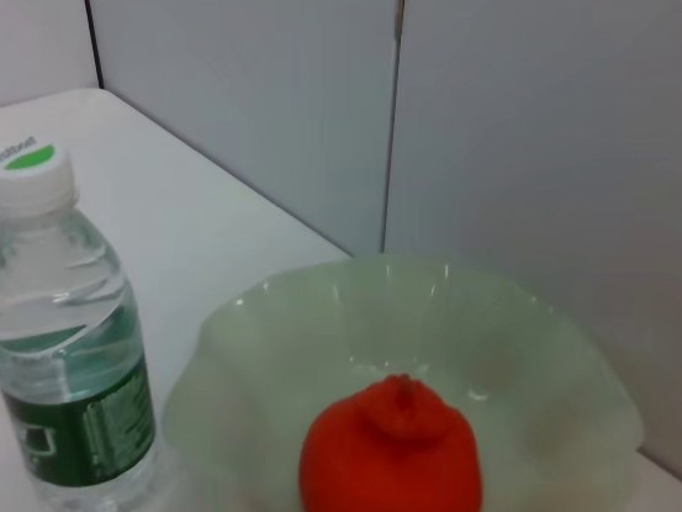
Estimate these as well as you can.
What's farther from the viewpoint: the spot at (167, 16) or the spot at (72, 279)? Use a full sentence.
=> Between the spot at (72, 279) and the spot at (167, 16), the one that lies farther from the camera is the spot at (167, 16).
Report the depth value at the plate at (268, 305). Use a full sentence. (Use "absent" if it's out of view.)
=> The depth at the plate at (268, 305) is 405 millimetres.
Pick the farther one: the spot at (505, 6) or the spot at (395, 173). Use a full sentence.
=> When the spot at (505, 6) and the spot at (395, 173) are compared by camera distance, the farther is the spot at (395, 173).
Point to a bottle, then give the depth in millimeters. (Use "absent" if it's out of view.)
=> (63, 378), 298 millimetres
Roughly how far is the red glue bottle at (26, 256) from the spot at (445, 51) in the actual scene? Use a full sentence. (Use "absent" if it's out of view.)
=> absent
